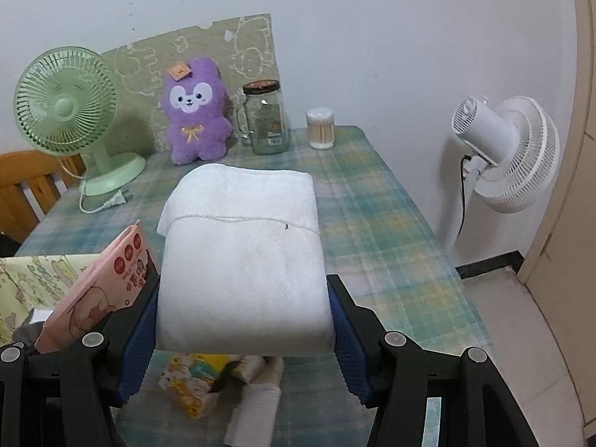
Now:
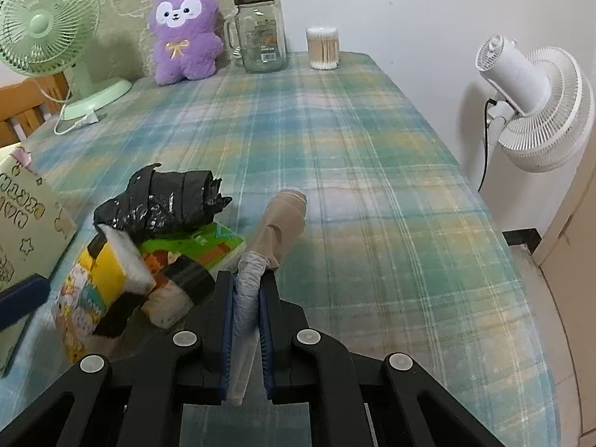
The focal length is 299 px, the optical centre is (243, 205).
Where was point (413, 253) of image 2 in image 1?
[403, 316]
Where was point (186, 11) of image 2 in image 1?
[198, 97]
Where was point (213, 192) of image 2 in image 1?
hidden
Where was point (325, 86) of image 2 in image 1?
[326, 170]
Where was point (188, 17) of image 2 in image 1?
[201, 102]
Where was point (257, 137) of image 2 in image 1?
hidden
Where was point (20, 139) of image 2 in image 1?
[32, 204]
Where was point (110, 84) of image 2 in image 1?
[126, 160]
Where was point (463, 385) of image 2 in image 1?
hidden
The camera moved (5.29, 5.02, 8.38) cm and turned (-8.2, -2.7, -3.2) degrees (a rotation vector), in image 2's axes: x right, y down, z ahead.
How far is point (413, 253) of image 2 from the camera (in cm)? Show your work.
Same point in image 1: (403, 316)
Lens distortion: too large to triangulate
Depth by eye ≈ 16.8 cm
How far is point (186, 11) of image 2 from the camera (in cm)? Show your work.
Same point in image 1: (198, 97)
Lens distortion: too large to triangulate
Depth by eye ≈ 44.7 cm
